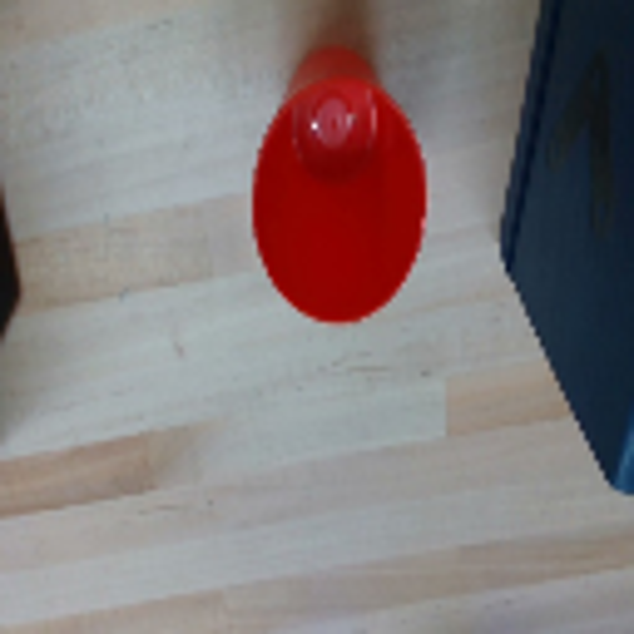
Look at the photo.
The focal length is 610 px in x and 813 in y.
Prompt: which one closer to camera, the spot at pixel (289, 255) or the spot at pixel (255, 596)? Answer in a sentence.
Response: The spot at pixel (289, 255) is closest.

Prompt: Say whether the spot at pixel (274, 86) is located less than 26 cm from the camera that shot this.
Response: No.

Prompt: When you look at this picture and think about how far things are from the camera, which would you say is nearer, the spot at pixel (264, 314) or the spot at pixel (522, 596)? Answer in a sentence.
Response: The spot at pixel (264, 314) is closest.

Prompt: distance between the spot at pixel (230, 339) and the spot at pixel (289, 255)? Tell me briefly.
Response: Approximately 11.3 cm.

